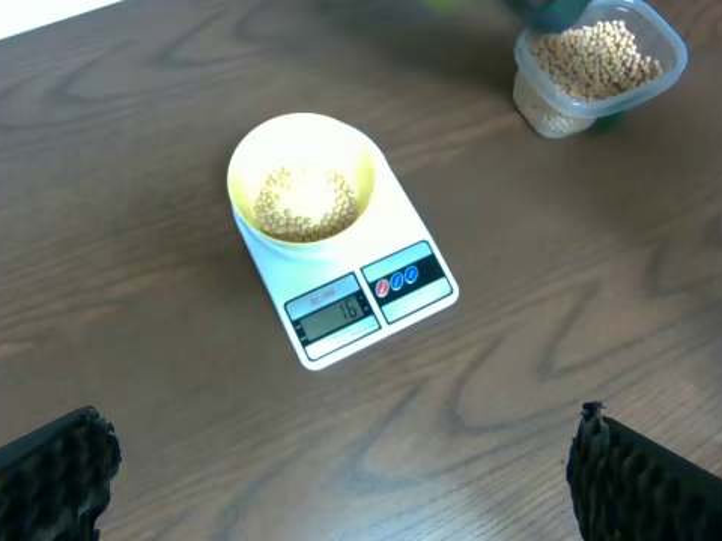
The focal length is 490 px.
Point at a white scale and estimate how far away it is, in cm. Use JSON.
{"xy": [355, 284], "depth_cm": 42.4}
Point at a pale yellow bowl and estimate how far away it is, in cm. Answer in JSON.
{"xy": [303, 140], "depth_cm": 42.3}
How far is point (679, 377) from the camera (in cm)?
42.8
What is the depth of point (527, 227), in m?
0.47
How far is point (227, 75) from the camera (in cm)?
52.3
